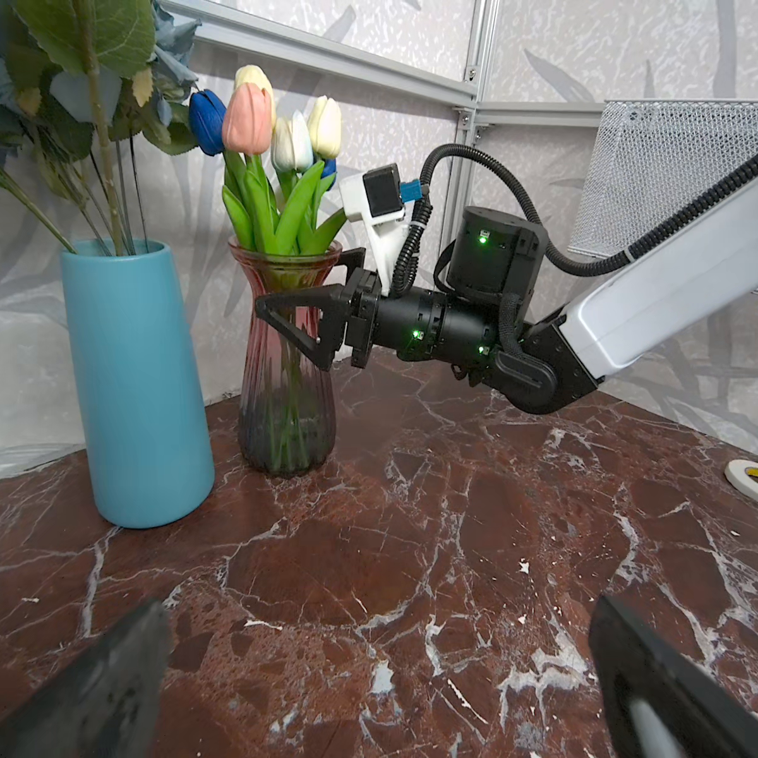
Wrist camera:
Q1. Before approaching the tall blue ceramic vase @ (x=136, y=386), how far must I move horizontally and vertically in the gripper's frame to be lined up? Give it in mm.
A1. left: 177 millimetres and down: 59 millimetres

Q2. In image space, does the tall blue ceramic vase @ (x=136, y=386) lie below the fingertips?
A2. no

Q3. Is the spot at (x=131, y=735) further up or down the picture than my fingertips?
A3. down

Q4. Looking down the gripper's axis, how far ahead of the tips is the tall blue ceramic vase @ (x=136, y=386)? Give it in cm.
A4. roughly 22.0 centimetres

